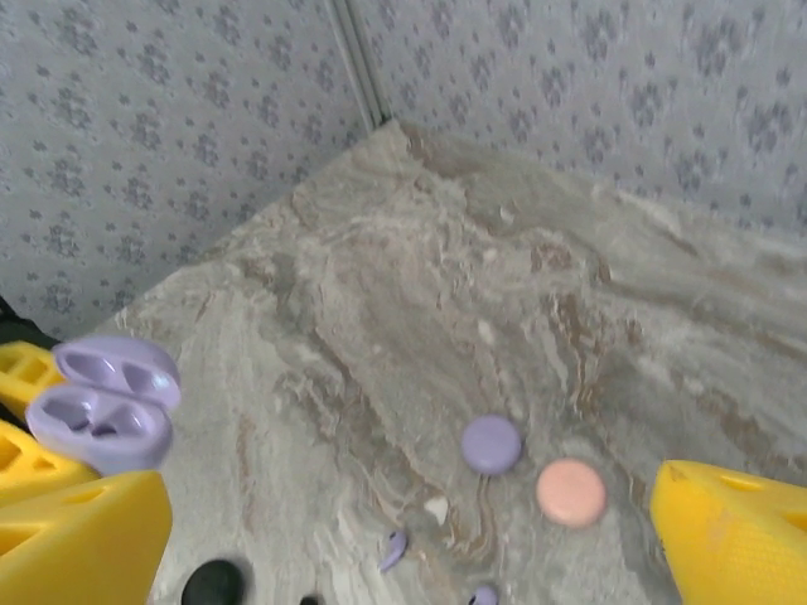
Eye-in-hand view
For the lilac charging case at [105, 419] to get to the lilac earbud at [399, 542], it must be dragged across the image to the right.
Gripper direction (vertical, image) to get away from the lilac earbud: up.
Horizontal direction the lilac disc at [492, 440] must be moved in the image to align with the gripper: left.
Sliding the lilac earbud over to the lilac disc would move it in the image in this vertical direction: up.
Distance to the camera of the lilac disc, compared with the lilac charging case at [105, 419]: farther.
